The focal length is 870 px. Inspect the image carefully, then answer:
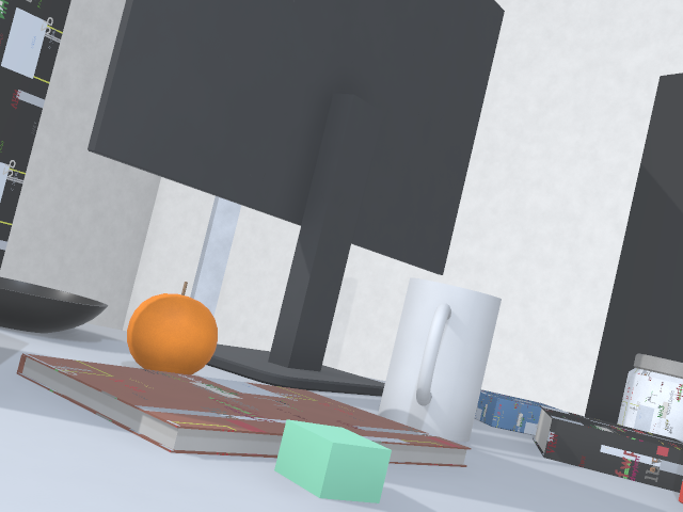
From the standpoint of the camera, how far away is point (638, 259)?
1.257m

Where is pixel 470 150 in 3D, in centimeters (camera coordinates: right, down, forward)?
(16.4, -13.4, 110.5)

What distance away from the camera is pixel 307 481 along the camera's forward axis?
1.209ft

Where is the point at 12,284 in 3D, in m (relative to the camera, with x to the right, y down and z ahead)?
(-0.299, 0.026, 0.788)

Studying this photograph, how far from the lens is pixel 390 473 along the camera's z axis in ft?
1.493

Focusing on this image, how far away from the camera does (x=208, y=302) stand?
2801 millimetres

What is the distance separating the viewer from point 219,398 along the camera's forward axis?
0.493 m

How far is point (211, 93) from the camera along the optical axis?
0.718 m

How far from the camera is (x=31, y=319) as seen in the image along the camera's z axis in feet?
2.217

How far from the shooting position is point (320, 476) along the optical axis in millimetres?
362

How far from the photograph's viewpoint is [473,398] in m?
0.662

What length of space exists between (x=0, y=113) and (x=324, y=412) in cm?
26.1

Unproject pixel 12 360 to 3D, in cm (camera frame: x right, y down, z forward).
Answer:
(-20.2, 6.4, 53.3)
